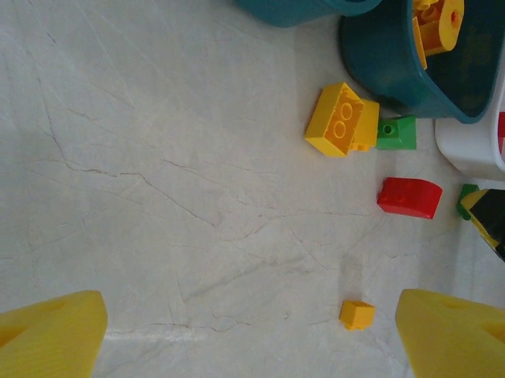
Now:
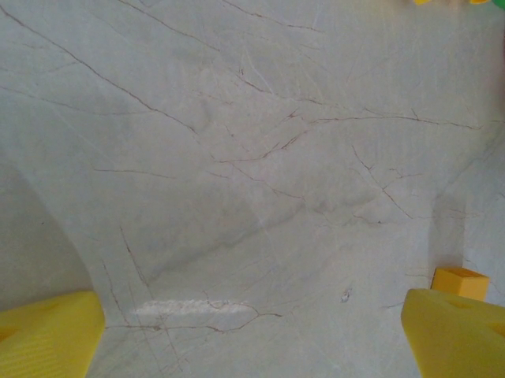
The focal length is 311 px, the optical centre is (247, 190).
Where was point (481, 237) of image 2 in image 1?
[374, 281]
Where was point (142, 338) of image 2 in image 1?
[179, 331]
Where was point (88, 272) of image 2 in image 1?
[160, 295]
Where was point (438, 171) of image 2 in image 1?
[343, 241]
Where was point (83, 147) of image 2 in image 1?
[166, 235]
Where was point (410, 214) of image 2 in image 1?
[326, 267]
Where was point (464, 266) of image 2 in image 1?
[362, 300]
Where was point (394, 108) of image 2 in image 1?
[316, 207]
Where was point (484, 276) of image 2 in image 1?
[371, 306]
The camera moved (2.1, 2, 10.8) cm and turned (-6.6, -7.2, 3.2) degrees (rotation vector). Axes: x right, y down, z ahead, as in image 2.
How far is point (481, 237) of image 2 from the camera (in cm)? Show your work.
Same point in image 1: (374, 281)
Lens distortion: small
Corrected for the turn = (374, 281) rotated by (6.6, 7.2, -3.2) degrees = (422, 239)
Shift in x = 422 − 481 = -59 px
Pixels from centre = 422 − 247 = 175 px
Depth = (focal length × move right − pixels from centre × move ahead) ÷ shift = (311 × 2.1 − 175 × 10.8) ÷ (-59) = (653.1 − 1890) ÷ (-59) = -1236.9 ÷ (-59) = 21.0 cm
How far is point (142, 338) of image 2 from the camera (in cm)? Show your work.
Same point in image 1: (179, 331)
Lens distortion: small
Corrected for the turn = (179, 331) rotated by (6.6, 7.2, -3.2) degrees = (228, 290)
Shift in x = 228 − 142 = 86 px
Pixels from centre = 228 − 247 = -19 px
Depth = (focal length × move right − pixels from centre × move ahead) ÷ shift = (311 × 2.1 − (-19) × 10.8) ÷ 86 = (653.1 − (-205.2)) ÷ 86 = 858.3 ÷ 86 = 10.0 cm
